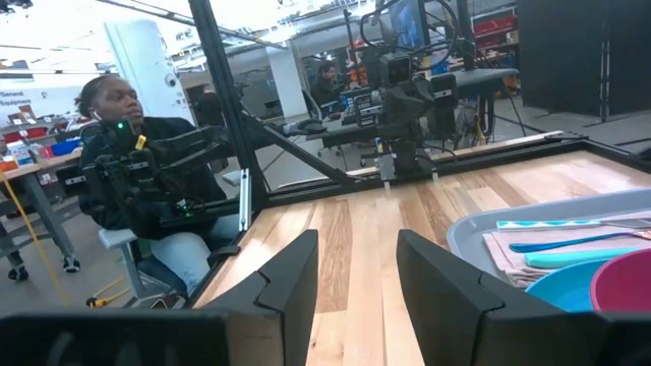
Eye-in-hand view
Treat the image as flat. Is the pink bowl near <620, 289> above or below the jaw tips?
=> below
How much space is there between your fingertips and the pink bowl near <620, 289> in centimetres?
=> 25.2cm
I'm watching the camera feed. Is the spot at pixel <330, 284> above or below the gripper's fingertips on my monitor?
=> below
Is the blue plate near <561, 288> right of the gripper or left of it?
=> right
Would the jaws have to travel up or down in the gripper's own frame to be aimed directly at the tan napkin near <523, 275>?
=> down
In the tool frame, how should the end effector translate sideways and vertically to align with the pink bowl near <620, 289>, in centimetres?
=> right 20.6cm, then down 10.1cm
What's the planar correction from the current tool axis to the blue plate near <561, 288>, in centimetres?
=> right 21.3cm, then down 14.6cm
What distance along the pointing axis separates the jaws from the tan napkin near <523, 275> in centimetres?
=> 20.2cm
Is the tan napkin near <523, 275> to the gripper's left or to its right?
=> right
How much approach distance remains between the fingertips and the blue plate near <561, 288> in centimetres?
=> 16.2cm
